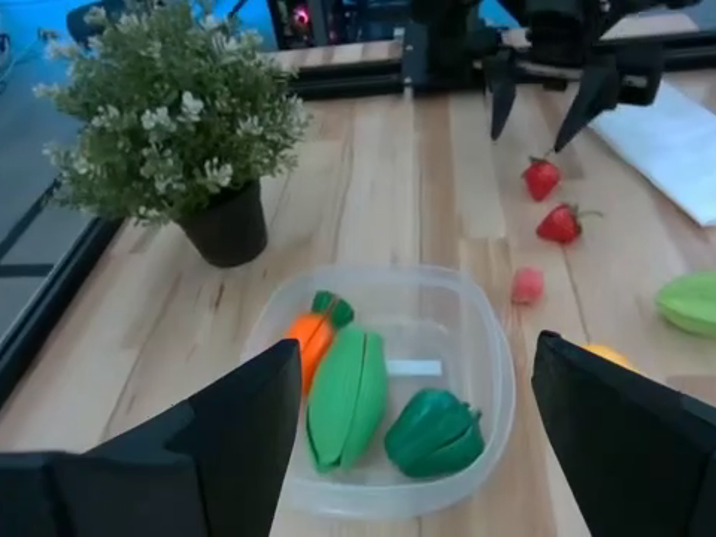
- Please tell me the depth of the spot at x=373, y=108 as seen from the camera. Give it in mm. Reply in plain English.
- About 641 mm.
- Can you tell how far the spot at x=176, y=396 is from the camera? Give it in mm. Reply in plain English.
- Looks like 366 mm.
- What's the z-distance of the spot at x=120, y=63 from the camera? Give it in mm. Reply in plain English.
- The camera is 320 mm from the spot at x=120, y=63.
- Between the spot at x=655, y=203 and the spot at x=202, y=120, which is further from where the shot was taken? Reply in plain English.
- The spot at x=655, y=203 lies farther out.
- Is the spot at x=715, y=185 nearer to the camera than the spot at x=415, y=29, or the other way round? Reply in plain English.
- Looks like the spot at x=715, y=185.
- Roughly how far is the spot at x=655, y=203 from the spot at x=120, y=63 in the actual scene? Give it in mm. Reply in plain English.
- Straight line: 454 mm.
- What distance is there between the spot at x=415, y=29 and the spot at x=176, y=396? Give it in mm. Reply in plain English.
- About 632 mm.
